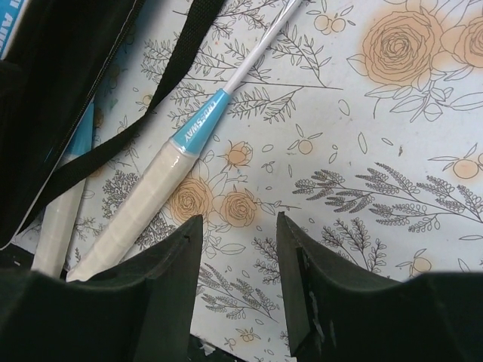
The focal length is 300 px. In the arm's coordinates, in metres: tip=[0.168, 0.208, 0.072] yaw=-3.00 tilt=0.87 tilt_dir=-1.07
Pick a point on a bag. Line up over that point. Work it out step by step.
Bag: pixel (61, 54)
Spot straight below the gripper: (274, 205)
Offset right in the picture ≈ -0.128 m
Offset up in the picture ≈ 0.101 m
Picture right, in the arm's axes = (cos(yaw), sin(yaw)) = (cos(-3.00), sin(-3.00)) = (-0.990, -0.141)
Picture up, in the arm's axes = (-sin(yaw), cos(yaw)) = (0.141, -0.990)
Move = offset right × picture right + offset up × picture up = -0.128 × (-0.990, -0.141) + 0.101 × (0.141, -0.990) = (0.141, -0.082) m
Target = tip + move = (0.168, 0.208) + (0.141, -0.082) = (0.309, 0.126) m
Distance to move = √(0.141² + (-0.082)²) = 0.163 m
Already lined up (within 0.02 m)? 0.163 ≥ 0.02, so no
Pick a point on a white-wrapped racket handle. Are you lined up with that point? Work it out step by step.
White-wrapped racket handle: pixel (61, 211)
Spot straight below the gripper: (274, 205)
Offset right in the picture ≈ -0.190 m
Offset up in the picture ≈ -0.013 m
Picture right, in the arm's axes = (cos(yaw), sin(yaw)) = (cos(-3.00), sin(-3.00)) = (-0.990, -0.141)
Picture up, in the arm's axes = (-sin(yaw), cos(yaw)) = (0.141, -0.990)
Move = offset right × picture right + offset up × picture up = -0.190 × (-0.990, -0.141) + (-0.013) × (0.141, -0.990) = (0.186, 0.040) m
Target = tip + move = (0.168, 0.208) + (0.186, 0.040) = (0.354, 0.248) m
Distance to move = √(0.186² + 0.040²) = 0.190 m
Lined up (within 0.02 m)? 0.190 ≥ 0.02, so no
